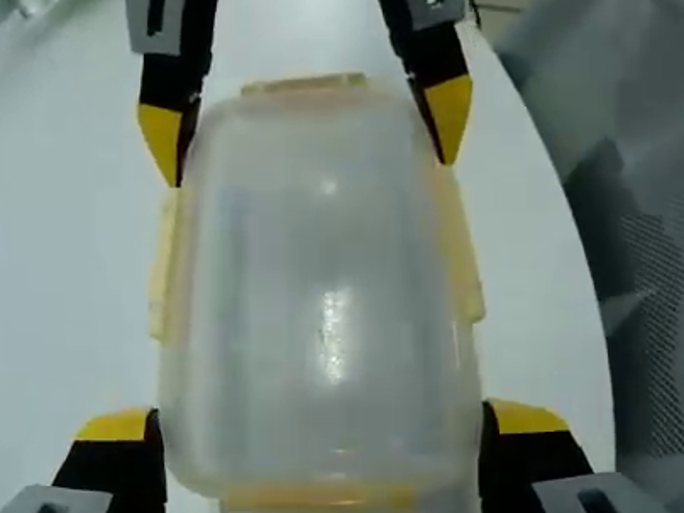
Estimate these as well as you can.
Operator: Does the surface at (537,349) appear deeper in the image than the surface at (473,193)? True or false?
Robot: false
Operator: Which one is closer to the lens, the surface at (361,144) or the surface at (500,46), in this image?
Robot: the surface at (361,144)
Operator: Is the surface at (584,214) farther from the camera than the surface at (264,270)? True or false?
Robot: true
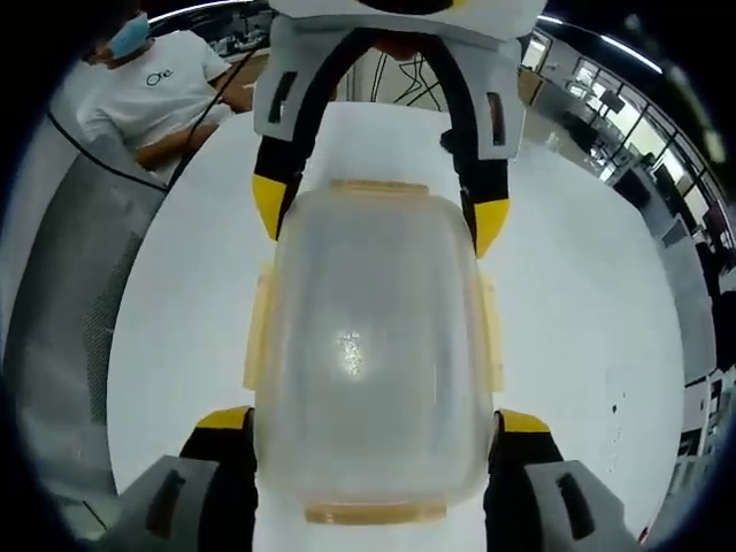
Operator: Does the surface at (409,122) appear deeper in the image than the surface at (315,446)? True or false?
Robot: true
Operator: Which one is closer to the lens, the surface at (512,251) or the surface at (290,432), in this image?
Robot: the surface at (290,432)
